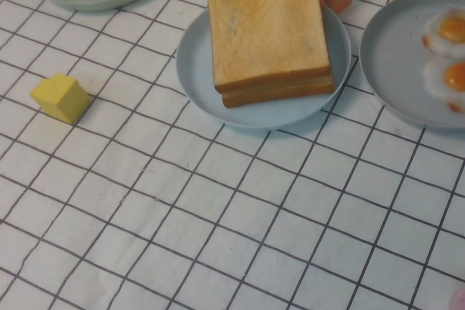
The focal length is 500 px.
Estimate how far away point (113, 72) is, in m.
0.565
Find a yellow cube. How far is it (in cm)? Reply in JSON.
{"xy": [59, 95], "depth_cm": 51.1}
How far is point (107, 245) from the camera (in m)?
0.475
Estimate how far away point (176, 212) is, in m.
0.486
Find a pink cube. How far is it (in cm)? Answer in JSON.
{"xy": [462, 299], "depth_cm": 39.8}
